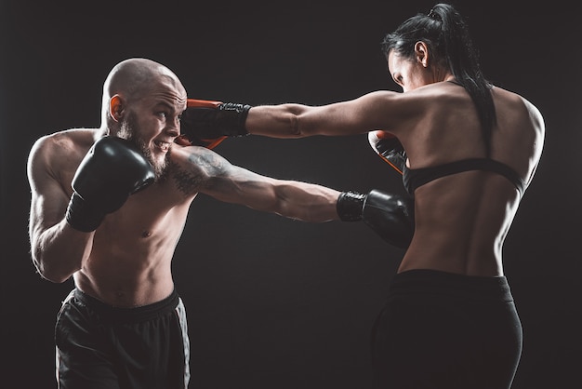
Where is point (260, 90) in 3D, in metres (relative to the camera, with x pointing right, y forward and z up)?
(-0.19, 3.73, 0.65)

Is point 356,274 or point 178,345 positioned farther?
point 356,274

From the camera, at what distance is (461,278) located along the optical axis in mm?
1603

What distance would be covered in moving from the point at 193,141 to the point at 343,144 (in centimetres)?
179

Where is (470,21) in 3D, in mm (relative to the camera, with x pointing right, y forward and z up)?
(1082, 3586, 1037)

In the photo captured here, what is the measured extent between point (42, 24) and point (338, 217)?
2.58m

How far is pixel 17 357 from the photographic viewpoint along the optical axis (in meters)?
3.66

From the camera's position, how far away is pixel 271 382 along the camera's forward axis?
3.64 metres

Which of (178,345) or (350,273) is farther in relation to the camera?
(350,273)

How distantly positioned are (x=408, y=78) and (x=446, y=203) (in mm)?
530

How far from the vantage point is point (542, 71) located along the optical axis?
3535mm

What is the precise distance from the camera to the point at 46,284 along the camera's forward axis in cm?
371

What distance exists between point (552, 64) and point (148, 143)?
2.53 m

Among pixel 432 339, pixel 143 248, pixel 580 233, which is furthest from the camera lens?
pixel 580 233

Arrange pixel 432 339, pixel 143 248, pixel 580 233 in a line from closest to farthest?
1. pixel 432 339
2. pixel 143 248
3. pixel 580 233

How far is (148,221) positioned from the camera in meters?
2.22

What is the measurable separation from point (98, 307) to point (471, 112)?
1454mm

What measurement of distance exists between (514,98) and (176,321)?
1449 millimetres

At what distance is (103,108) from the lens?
2.27 m

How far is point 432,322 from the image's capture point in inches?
62.1

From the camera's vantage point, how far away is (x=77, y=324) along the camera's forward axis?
84.4 inches

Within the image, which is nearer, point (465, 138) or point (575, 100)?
point (465, 138)

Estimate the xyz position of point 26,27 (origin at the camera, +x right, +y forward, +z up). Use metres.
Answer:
(-1.65, 3.71, 1.04)
